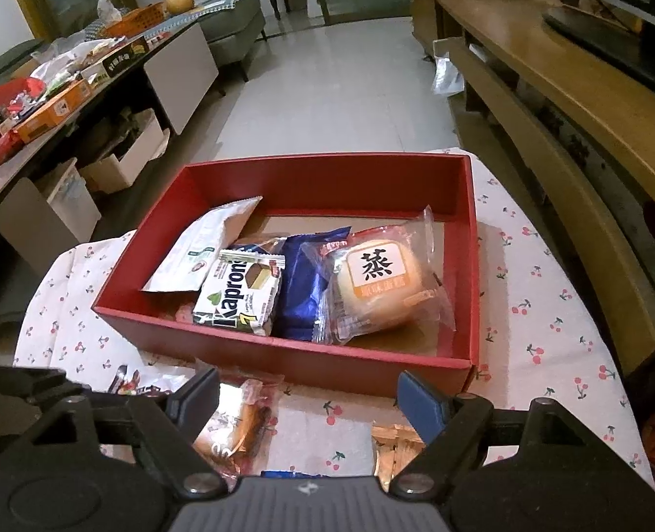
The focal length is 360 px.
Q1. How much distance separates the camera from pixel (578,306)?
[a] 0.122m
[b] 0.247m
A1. b

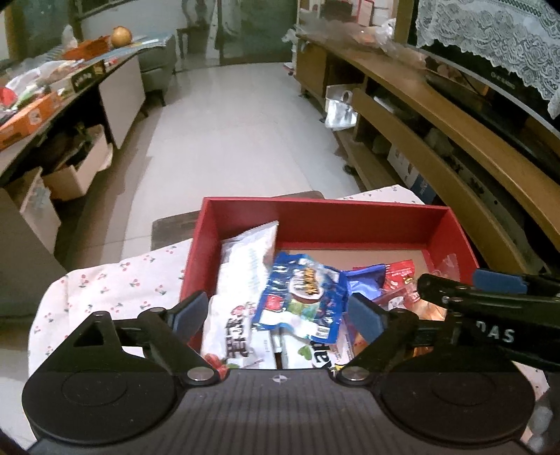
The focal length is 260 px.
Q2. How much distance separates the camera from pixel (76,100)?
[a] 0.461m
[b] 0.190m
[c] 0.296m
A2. a

